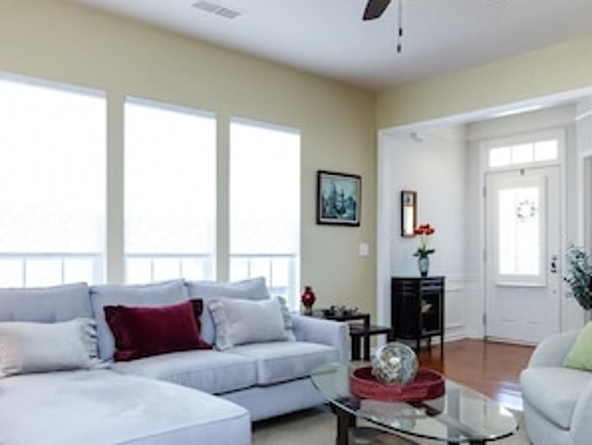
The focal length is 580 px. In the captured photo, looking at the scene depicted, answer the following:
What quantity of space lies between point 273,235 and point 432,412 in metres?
3.16

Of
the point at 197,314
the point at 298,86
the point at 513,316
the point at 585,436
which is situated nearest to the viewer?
the point at 585,436

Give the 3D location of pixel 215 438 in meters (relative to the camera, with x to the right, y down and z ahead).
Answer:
(-0.30, 0.81, 2.13)

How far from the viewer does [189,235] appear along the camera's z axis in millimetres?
4700

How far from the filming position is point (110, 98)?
4.25 meters

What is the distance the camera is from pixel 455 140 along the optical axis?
7.49 m

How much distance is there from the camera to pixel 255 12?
4198 mm

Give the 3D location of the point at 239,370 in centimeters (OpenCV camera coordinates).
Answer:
(-33, 87, 335)

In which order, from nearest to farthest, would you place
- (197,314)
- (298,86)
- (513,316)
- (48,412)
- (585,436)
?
1. (48,412)
2. (585,436)
3. (197,314)
4. (298,86)
5. (513,316)

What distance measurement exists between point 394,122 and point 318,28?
6.24 feet

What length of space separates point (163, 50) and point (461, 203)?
4.49m

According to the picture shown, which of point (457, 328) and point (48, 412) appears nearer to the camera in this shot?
point (48, 412)

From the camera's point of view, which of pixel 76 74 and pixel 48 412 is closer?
pixel 48 412

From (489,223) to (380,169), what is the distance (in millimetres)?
2025

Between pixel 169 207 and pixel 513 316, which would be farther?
pixel 513 316

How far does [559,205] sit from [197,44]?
4.48 meters

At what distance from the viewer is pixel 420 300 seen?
6338 mm

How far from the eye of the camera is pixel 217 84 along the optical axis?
16.1ft

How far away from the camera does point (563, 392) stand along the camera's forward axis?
2.81 m

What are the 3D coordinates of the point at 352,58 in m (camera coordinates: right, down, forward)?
(0.50, -1.44, 5.20)

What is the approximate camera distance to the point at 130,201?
4353mm

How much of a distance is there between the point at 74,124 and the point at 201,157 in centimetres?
106

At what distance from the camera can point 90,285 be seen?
3854 mm
